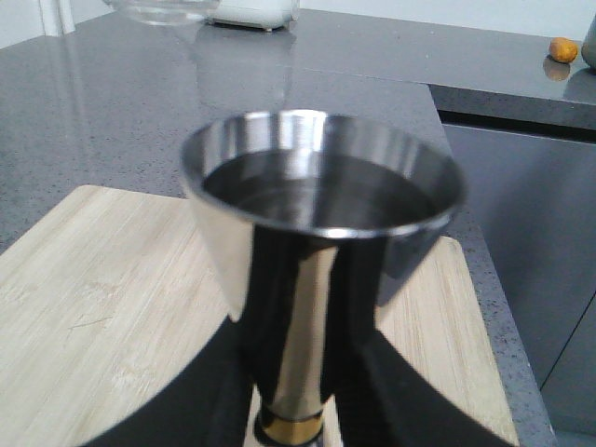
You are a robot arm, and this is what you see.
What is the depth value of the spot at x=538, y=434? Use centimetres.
I'd say 22.4 cm.
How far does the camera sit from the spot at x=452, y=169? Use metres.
Estimated at 0.080 m.
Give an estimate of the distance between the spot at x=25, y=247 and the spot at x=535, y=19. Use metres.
Close to 1.253 m.
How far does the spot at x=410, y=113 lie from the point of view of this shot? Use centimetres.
Roughly 60.5 cm from the viewpoint.
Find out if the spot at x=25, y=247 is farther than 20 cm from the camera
Yes.
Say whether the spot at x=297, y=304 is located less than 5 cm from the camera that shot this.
No.
